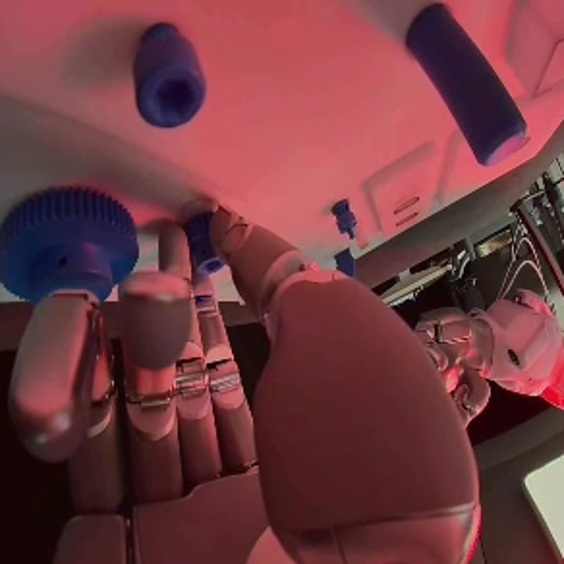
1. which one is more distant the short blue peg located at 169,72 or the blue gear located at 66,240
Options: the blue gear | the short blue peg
the blue gear
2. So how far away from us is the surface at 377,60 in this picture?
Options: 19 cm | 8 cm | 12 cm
8 cm
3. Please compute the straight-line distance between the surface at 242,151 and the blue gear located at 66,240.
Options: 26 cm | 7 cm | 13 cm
7 cm
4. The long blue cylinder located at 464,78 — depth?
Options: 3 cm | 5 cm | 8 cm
5 cm
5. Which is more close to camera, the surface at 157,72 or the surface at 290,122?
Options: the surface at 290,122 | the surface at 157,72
the surface at 157,72
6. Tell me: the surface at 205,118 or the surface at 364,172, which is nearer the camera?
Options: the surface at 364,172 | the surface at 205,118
the surface at 205,118
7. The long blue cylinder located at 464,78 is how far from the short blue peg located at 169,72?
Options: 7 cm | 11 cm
7 cm
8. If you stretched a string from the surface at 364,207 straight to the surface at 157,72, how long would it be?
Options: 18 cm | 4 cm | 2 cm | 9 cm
18 cm
